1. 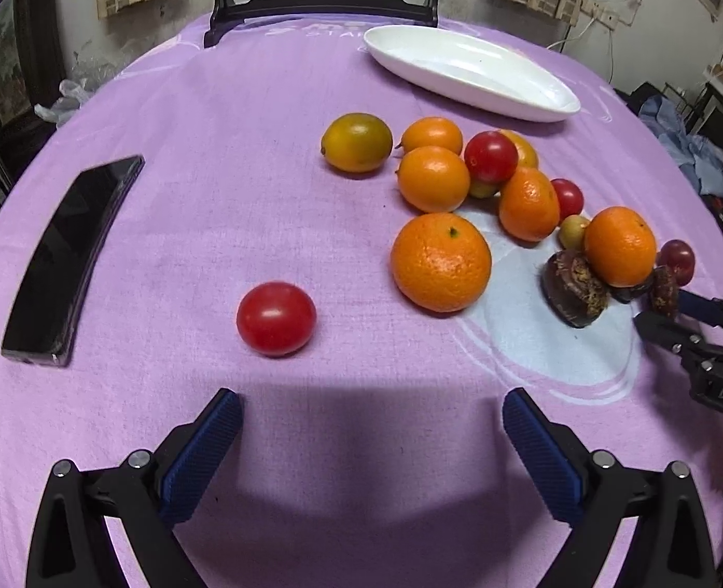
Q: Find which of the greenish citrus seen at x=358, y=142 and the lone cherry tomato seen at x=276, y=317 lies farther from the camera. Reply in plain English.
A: Of the greenish citrus seen at x=358, y=142 and the lone cherry tomato seen at x=276, y=317, the one sitting further away is the greenish citrus.
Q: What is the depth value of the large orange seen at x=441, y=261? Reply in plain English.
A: The z-distance from the camera to the large orange seen at x=441, y=261 is 0.119 m.
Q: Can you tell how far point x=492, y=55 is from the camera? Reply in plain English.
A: The camera sees point x=492, y=55 at a depth of 0.329 m.
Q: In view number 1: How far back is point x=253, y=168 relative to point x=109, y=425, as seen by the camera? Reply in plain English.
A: How much farther point x=253, y=168 is than point x=109, y=425 from the camera: 0.079 m.
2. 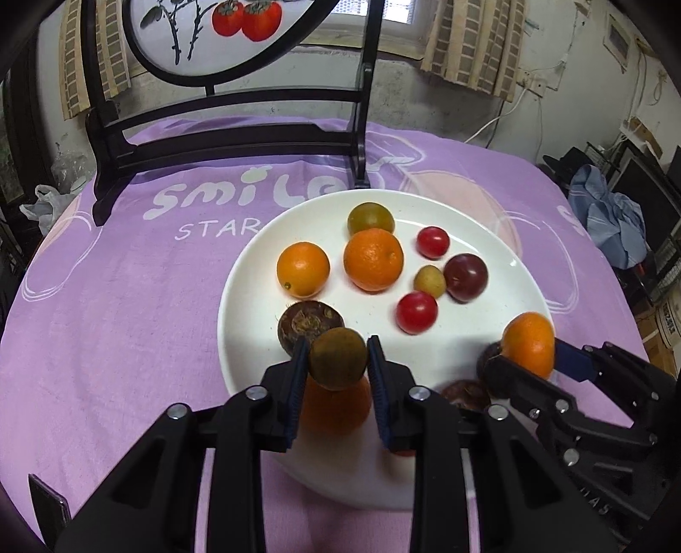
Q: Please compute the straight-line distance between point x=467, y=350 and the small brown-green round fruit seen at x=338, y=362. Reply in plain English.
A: Point x=467, y=350 and the small brown-green round fruit seen at x=338, y=362 are 0.124 m apart.
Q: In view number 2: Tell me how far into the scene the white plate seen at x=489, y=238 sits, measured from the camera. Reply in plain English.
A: The white plate seen at x=489, y=238 sits 0.219 m from the camera.
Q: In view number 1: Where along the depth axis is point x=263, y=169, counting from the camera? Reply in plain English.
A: The range from the camera to point x=263, y=169 is 0.178 m.
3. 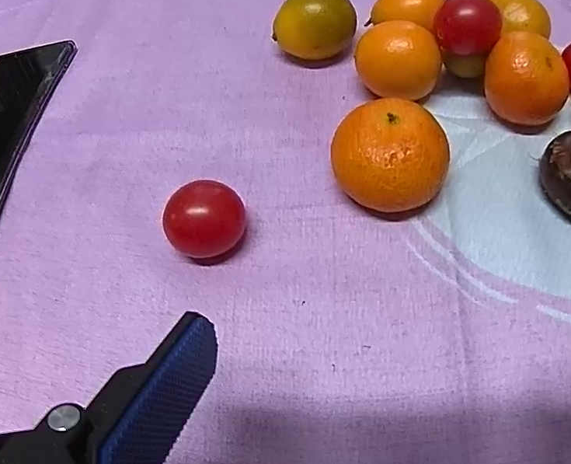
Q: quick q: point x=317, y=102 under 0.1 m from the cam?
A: No
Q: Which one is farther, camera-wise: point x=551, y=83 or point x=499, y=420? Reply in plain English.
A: Comparing point x=499, y=420 and point x=551, y=83, the more distant object is point x=551, y=83.
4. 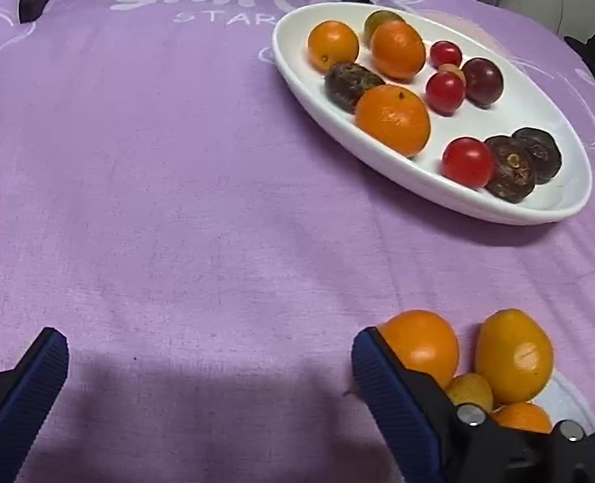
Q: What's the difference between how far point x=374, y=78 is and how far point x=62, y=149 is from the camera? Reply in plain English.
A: The camera's distance to point x=374, y=78 is greater than its distance to point x=62, y=149 by 0.054 m.
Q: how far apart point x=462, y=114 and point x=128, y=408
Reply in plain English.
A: As the crow flies, point x=462, y=114 to point x=128, y=408 is 0.291 m.
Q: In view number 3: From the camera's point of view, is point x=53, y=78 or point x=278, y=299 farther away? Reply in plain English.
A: Of point x=278, y=299 and point x=53, y=78, the camera is farther from point x=53, y=78.
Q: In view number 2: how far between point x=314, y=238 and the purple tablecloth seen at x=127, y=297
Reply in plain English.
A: The real-world distance between point x=314, y=238 and the purple tablecloth seen at x=127, y=297 is approximately 0.175 m.
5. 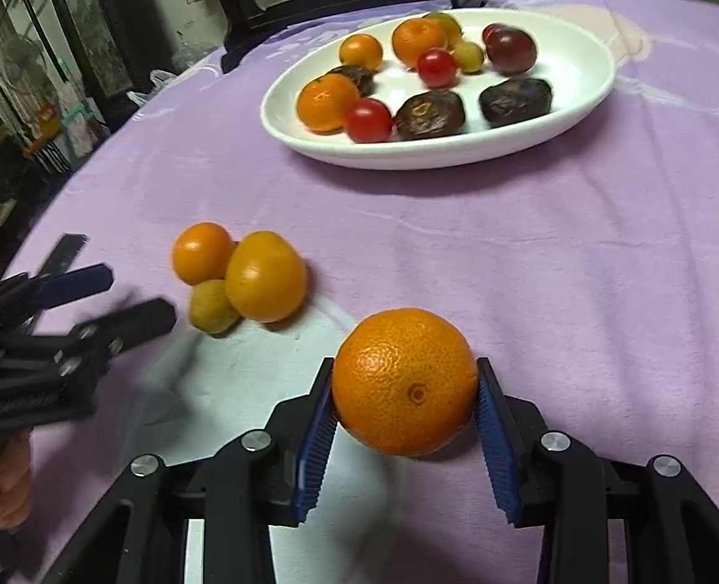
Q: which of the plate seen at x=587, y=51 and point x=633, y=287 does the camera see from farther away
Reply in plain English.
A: Given the plate seen at x=587, y=51 and point x=633, y=287, the farther one from the lens is the plate seen at x=587, y=51.
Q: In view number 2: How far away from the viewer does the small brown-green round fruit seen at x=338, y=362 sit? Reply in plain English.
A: Measured from the camera, the small brown-green round fruit seen at x=338, y=362 is 0.105 m away.
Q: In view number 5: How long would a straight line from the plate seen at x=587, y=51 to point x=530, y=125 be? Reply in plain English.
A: Taking depth into account, the plate seen at x=587, y=51 and point x=530, y=125 are 0.140 m apart.
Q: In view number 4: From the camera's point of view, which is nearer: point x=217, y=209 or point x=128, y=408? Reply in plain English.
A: Of point x=217, y=209 and point x=128, y=408, the one in front from the camera's view is point x=128, y=408.
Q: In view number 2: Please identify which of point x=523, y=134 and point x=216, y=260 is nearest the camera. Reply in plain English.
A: Between point x=523, y=134 and point x=216, y=260, the one closer to the camera is point x=216, y=260.
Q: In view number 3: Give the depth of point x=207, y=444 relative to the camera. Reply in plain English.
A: The distance between the lens and point x=207, y=444 is 0.147 m.
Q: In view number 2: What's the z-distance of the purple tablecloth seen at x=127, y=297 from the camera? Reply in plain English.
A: The photo places the purple tablecloth seen at x=127, y=297 at a depth of 0.173 m.
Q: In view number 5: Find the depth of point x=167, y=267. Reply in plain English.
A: The range from the camera to point x=167, y=267 is 0.230 m.
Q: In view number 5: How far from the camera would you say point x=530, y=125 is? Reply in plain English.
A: Seen from the camera, point x=530, y=125 lies at a depth of 0.151 m.
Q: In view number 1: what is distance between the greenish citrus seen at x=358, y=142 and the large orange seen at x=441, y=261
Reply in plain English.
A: Measured in 3D, the distance from the greenish citrus seen at x=358, y=142 to the large orange seen at x=441, y=261 is 0.089 m.
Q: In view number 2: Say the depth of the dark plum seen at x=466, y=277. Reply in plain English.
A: The dark plum seen at x=466, y=277 sits 0.181 m from the camera.
